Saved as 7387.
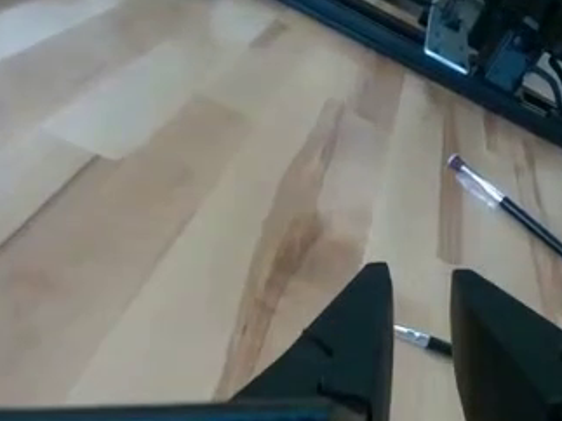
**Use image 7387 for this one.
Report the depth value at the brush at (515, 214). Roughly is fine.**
40 centimeters.

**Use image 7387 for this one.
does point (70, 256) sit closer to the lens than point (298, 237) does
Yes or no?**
Yes.

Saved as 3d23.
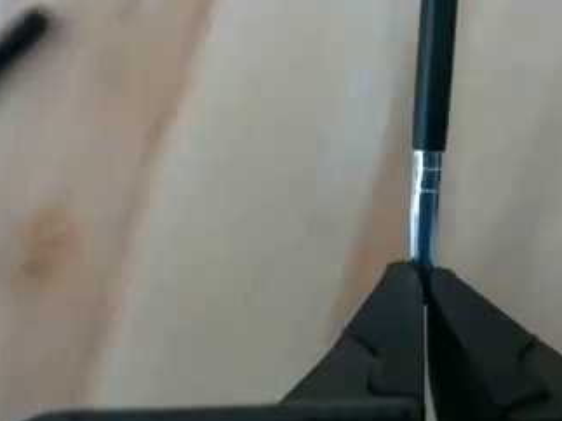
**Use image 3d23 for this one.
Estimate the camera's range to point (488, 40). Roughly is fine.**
12 centimeters.

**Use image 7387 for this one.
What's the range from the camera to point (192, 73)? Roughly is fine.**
39 centimeters.

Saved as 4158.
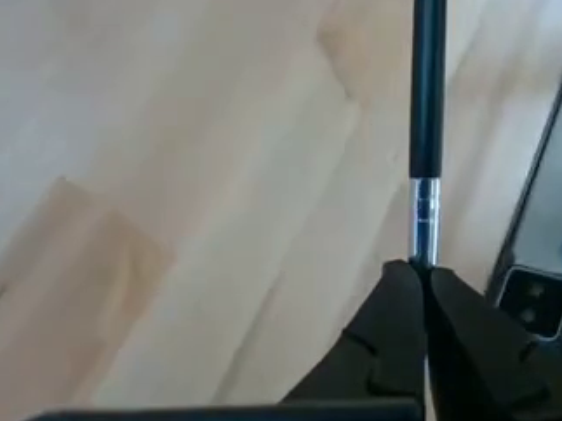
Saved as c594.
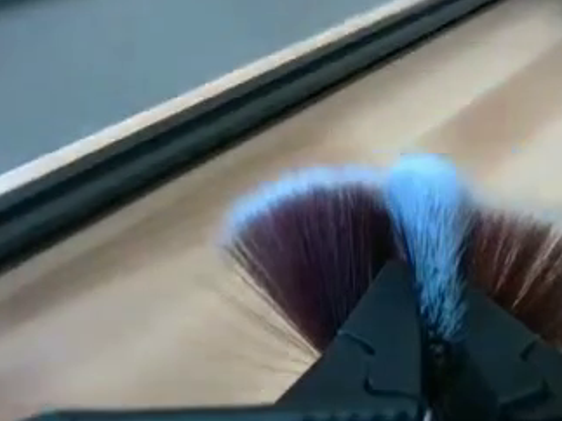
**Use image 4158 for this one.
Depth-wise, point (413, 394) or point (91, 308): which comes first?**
Point (413, 394).

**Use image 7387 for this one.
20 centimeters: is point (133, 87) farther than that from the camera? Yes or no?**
Yes.

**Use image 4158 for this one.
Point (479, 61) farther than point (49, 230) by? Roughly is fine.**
16 centimeters.

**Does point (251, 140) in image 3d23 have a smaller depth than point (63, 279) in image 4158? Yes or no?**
Yes.

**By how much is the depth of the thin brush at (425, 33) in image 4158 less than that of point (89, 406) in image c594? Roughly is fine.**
11 centimeters.

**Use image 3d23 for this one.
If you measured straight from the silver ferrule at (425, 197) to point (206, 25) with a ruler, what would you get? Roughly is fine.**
6 centimeters.

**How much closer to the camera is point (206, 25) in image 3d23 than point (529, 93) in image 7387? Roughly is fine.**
44 centimeters.

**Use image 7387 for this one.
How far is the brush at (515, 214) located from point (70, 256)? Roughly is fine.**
31 centimeters.

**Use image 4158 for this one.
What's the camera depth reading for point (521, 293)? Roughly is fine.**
35 centimeters.

